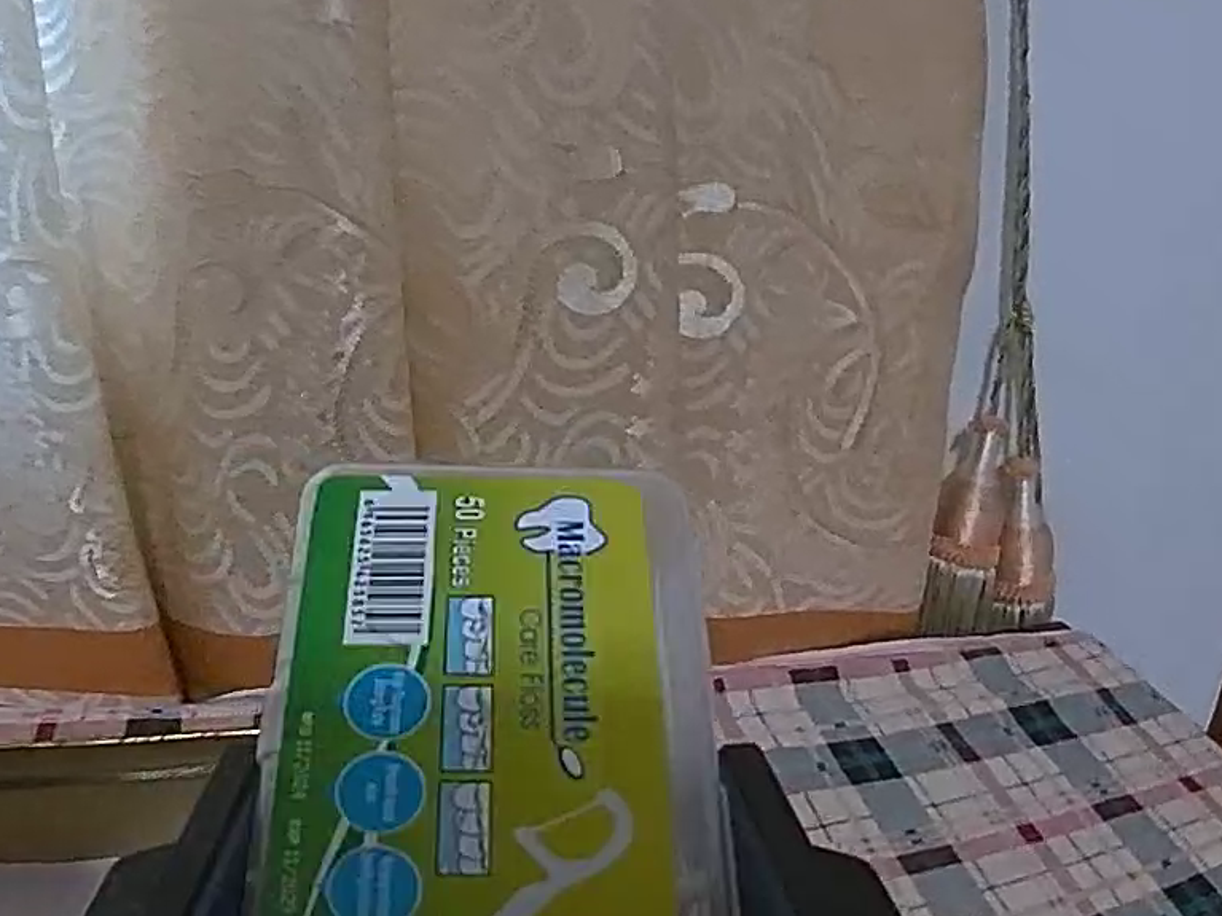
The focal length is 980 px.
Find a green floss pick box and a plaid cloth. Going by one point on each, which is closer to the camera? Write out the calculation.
Green floss pick box: at (488, 835), depth ≈ 9.7 cm
Plaid cloth: at (1036, 806), depth ≈ 28.3 cm
Compare the depths: 9.7 < 28.3
Answer: green floss pick box
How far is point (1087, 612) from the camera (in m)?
0.469
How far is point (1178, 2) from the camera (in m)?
0.352
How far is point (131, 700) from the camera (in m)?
0.352
